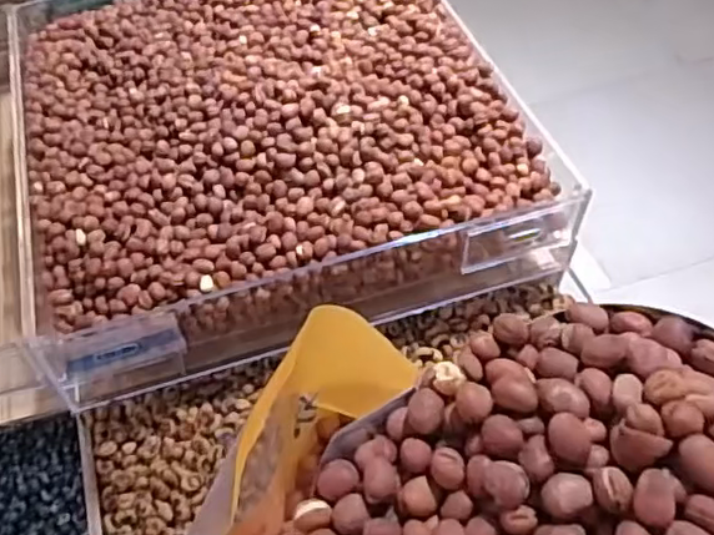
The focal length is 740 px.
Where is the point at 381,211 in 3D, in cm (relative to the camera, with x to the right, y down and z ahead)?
(1.5, -4.2, 53.3)

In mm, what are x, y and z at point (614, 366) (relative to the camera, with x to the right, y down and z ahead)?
(78, 29, 246)

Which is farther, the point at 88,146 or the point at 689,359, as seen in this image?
the point at 88,146

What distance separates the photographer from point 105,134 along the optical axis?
1.906 feet

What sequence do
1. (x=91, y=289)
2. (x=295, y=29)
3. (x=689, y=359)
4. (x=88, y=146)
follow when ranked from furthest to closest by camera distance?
(x=295, y=29) → (x=88, y=146) → (x=91, y=289) → (x=689, y=359)

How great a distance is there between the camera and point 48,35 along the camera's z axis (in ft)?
2.223

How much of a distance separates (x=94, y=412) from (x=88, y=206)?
0.153m

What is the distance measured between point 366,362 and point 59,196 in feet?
1.096

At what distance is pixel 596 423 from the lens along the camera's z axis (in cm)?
24.1

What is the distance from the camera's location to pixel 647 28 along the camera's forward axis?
2296 mm

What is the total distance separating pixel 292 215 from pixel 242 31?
22.1 centimetres

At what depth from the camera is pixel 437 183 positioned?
55.4 centimetres

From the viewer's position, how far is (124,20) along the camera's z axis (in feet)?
2.170

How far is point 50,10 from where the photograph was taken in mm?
730

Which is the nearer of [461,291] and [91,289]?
[91,289]

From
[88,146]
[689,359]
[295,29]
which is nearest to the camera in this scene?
[689,359]

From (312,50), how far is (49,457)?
0.389m

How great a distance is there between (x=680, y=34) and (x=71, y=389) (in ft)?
7.248

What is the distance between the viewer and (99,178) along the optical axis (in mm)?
552

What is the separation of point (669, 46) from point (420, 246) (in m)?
2.006

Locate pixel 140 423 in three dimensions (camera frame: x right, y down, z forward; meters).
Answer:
(-0.162, 0.114, 0.550)

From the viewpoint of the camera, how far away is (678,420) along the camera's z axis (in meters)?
0.225

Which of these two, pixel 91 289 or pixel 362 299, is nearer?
pixel 91 289
